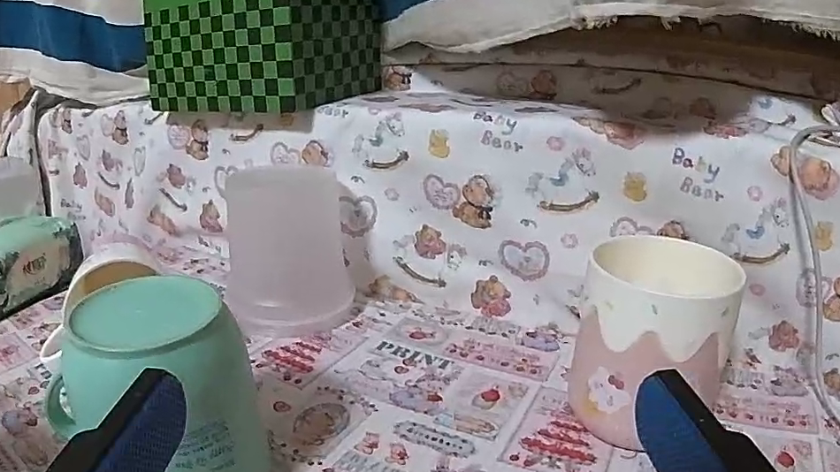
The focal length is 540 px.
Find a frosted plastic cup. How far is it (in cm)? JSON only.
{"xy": [291, 284], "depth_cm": 37.3}
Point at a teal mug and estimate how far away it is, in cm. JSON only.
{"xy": [173, 323], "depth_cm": 19.5}
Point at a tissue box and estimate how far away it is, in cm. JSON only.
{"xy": [267, 25], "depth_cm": 37.5}
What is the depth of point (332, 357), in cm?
34.3
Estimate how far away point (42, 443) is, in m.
0.229
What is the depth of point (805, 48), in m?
0.361
